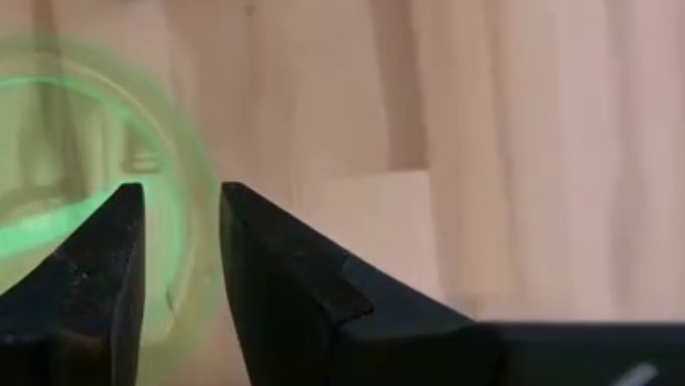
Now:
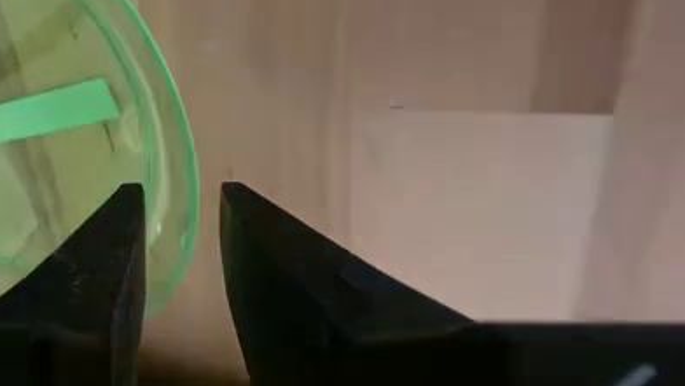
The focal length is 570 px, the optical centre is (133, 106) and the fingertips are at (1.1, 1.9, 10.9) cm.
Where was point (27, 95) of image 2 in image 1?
[87, 197]
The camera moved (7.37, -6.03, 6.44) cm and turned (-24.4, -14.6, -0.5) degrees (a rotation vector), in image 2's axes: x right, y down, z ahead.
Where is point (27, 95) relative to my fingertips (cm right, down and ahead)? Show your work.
Match in image 1: (87, 197)
Lens distortion: small
Without the rotation = (87, 197) rotated by (24.4, 14.6, 0.5) degrees = (237, -52)
Shift in x = 237 - 27 = 210 px
Pixels from centre = 237 - 133 = 104 px
Depth = (focal length * move right - pixels from centre * move ahead) / shift = (570 * 7.37 - 104 * 6.44) / 210 = (4200.9 - 669.76) / 210 = 3531.14 / 210 = 16.8 cm
Right of the camera = (x - centre x) * depth / focal length = (27 - 133) * 16.8 / 570 = -3.1 cm
Down from the camera = (y - centre y) * depth / focal length = (95 - 106) * 16.8 / 570 = -0.3 cm
Offset = (right, down, depth) - fingertips = (-3.1, -0.3, 16.8) - (1.1, 1.9, 10.9) = (-4.2, -2.2, 5.9) cm
Would the fingertips close on that exact spot? no
